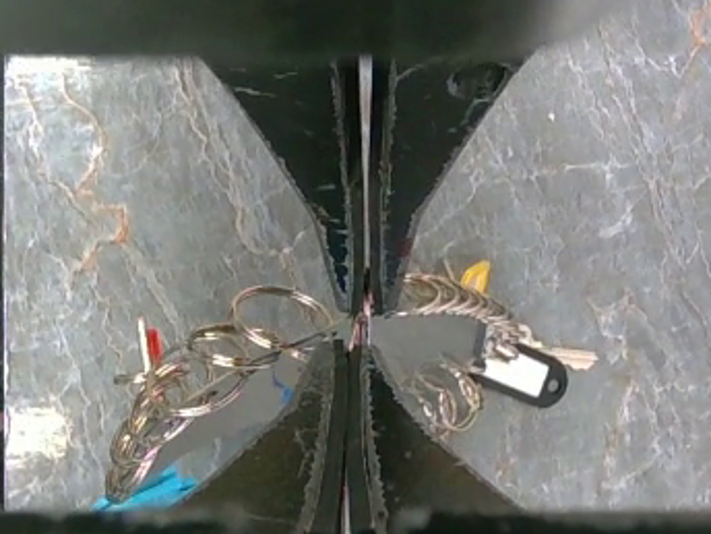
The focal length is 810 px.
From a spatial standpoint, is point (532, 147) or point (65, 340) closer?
point (65, 340)

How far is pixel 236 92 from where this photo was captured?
4.12 inches

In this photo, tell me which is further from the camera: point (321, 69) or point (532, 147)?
point (532, 147)

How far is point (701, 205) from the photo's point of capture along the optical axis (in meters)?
0.366

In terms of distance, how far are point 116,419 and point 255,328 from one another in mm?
59

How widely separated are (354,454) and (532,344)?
0.255 meters

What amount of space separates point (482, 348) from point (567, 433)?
5.7cm

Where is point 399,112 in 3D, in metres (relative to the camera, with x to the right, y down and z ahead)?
(0.006, -0.021, 0.108)

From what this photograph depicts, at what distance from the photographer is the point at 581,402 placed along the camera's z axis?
346 mm

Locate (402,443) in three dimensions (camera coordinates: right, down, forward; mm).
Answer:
(5, 21, 96)

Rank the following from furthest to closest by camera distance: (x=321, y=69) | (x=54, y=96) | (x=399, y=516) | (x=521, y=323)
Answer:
1. (x=521, y=323)
2. (x=54, y=96)
3. (x=321, y=69)
4. (x=399, y=516)

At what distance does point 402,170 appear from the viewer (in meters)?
0.122

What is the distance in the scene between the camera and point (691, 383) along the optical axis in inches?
14.28

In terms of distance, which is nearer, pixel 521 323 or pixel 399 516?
pixel 399 516

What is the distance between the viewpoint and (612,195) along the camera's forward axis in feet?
1.155

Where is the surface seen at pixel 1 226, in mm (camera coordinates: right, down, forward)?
(-123, -14, 279)

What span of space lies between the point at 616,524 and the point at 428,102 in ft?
0.258

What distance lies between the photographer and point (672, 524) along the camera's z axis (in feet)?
0.113

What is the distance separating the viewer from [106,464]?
289 mm

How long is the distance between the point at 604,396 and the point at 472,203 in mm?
102

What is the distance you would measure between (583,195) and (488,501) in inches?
11.24

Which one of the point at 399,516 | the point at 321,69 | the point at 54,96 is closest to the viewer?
the point at 399,516

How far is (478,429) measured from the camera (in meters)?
0.332
